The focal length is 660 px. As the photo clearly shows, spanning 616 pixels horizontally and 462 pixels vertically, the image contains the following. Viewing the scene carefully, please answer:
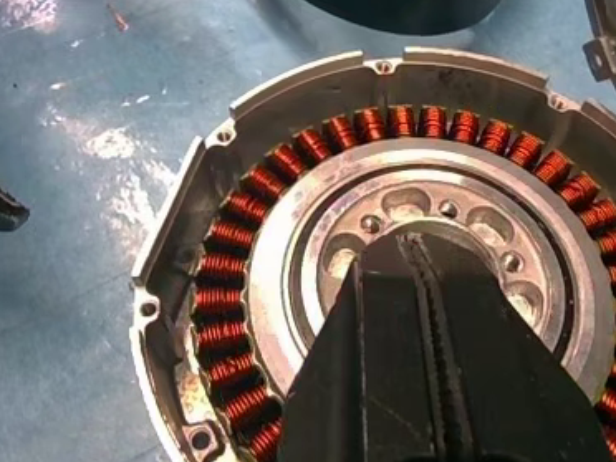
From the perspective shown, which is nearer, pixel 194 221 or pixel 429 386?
pixel 429 386

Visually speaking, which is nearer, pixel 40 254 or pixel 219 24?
pixel 40 254

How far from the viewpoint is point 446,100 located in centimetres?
13.2

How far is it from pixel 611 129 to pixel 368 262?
6.3 cm

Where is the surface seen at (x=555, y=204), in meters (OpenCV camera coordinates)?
(0.046, -0.005, 0.119)

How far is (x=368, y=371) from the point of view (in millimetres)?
67

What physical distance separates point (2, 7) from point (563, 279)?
16.3 centimetres

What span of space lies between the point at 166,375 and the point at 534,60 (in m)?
0.130

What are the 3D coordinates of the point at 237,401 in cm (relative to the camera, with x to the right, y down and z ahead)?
(-1.1, 2.6, 10.3)

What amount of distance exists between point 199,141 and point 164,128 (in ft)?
0.161

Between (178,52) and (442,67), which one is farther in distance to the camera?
(178,52)

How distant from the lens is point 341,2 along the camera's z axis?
15.8 cm

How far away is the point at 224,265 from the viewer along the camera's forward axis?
4.51 inches

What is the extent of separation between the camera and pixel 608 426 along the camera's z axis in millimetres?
105

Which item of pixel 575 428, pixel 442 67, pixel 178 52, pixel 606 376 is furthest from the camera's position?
pixel 178 52

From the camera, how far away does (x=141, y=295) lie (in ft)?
0.349

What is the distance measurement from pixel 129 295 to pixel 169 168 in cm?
3.3

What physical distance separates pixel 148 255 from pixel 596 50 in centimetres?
8.7

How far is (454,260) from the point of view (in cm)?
8.9

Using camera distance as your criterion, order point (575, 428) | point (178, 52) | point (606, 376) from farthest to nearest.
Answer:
point (178, 52) → point (606, 376) → point (575, 428)

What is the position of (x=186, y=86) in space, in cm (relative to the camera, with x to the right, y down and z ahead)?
(-3.1, -3.7, 16.9)

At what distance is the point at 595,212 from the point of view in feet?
0.390

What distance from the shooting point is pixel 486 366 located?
0.222 feet
